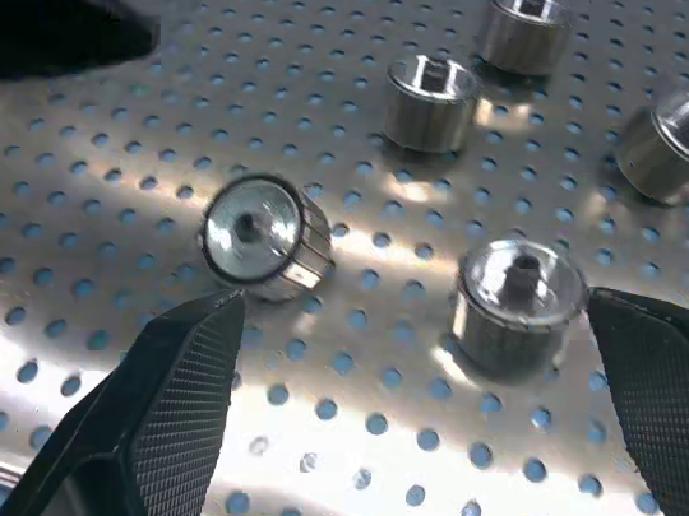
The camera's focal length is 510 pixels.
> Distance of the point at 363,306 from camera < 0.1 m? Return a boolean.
False
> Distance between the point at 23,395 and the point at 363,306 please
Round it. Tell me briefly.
Somewhere around 0.11 m.
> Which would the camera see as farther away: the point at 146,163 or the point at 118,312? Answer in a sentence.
The point at 146,163 is the more distant one.
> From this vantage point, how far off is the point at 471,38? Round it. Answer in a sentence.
The point at 471,38 sits about 0.25 m away.
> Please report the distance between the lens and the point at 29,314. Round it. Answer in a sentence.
It's about 0.17 m away.
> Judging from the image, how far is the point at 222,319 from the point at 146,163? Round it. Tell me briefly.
Estimated: 0.14 m.
